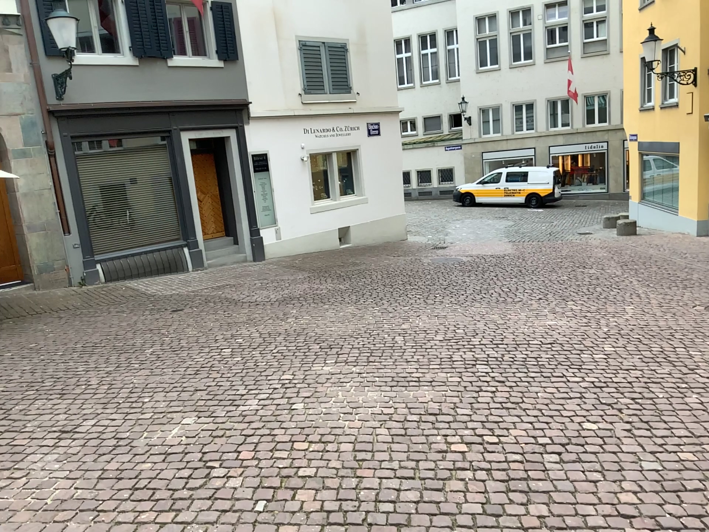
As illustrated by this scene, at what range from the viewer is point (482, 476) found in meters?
3.06

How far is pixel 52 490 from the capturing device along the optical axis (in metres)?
3.06

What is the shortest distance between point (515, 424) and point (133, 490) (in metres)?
2.28

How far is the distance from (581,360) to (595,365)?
0.16 metres

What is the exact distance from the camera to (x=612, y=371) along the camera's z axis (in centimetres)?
469

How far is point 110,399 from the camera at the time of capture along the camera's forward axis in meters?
4.53

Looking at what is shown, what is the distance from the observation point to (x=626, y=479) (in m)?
3.00

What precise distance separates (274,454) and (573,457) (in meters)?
1.68

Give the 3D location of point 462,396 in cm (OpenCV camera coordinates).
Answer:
(82, 94, 425)

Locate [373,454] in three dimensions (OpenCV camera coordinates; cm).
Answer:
(14, 107, 335)

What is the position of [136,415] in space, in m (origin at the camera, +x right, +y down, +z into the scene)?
(-1.49, 1.05, 4.13)

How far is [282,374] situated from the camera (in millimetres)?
4914

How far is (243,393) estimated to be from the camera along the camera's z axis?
448 cm

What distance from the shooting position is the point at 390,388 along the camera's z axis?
4461mm

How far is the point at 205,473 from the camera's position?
3199 mm
